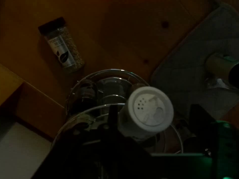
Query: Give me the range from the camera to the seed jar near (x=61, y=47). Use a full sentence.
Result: Measured from the camera, the seed jar near (x=61, y=47) is 30.1 centimeters away.
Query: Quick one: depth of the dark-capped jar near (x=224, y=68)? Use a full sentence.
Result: In this image, the depth of the dark-capped jar near (x=224, y=68) is roughly 31.0 centimeters.
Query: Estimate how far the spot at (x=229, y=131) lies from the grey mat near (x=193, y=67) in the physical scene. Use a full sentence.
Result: A straight line from the grey mat near (x=193, y=67) to the spot at (x=229, y=131) would be 27.9 centimeters long.
